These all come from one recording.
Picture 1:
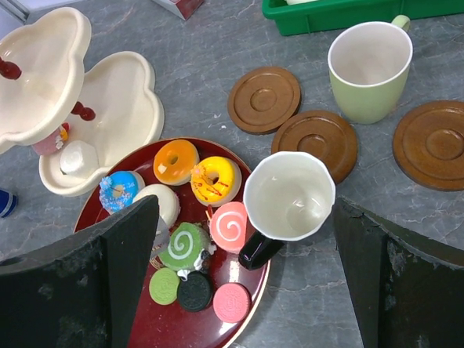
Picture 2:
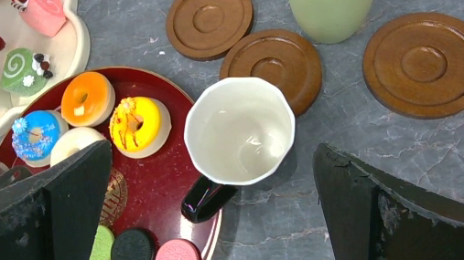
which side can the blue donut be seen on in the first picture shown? Left
